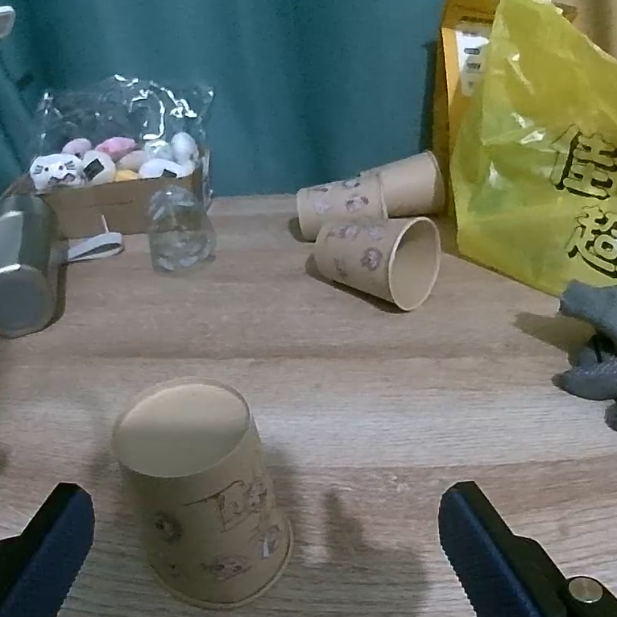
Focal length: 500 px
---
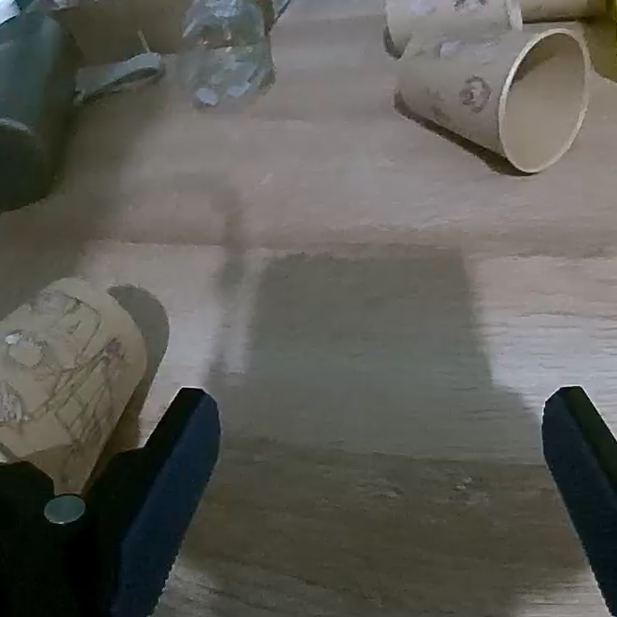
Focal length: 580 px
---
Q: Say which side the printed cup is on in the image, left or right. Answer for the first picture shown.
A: left
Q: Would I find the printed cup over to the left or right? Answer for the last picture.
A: right
